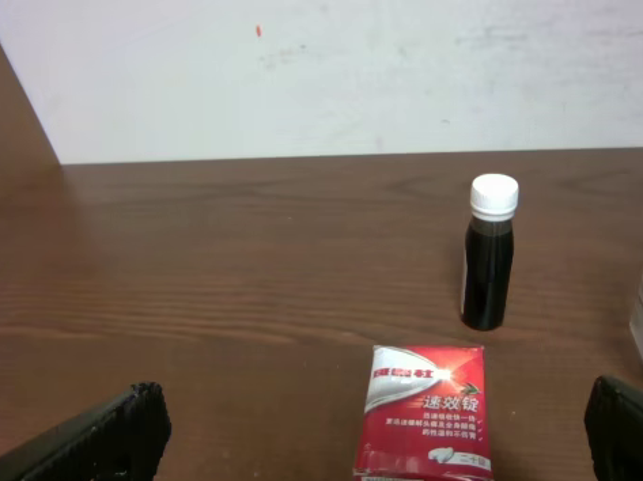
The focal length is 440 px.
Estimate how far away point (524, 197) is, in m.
0.482
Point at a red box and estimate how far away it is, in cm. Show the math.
Location: (424, 406)
Endpoints: (365, 417), (487, 417)
Size in the image = 487 - 365 = 122 px
True size ≈ 5.7 cm
Distance from the camera = focal length × true size / size in the image = 440 × 5.7 / 122 = 20.6 cm
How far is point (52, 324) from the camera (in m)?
0.365
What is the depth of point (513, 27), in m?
0.498
